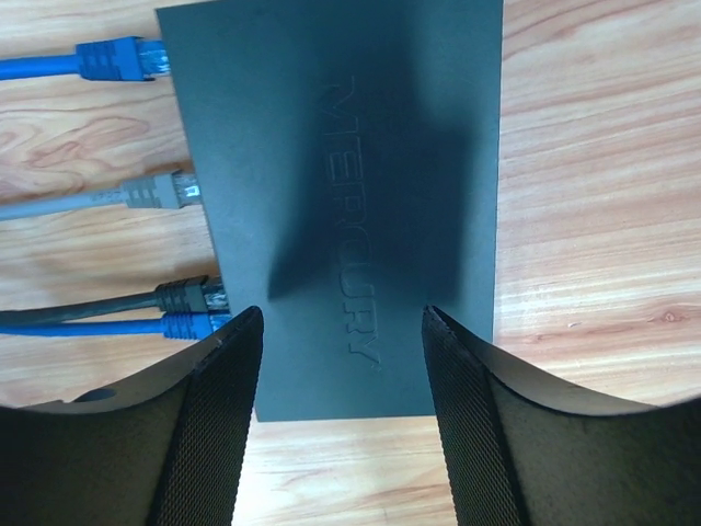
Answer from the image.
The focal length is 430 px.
Question: how much further back is point <66, 399> compared to point <344, 334>
I need it in centimeters.
Answer: roughly 5.6 cm

Question: how much further back is point <160, 134> compared to point <462, 503>
I need it in centimeters.
Answer: roughly 5.7 cm

Question: how much further back is point <324, 471> compared to point <27, 57>
I need it in centimeters.
Answer: roughly 9.1 cm

Question: Camera-to-point <643, 215> range? I need it in centimeters.
Answer: roughly 16.2 cm

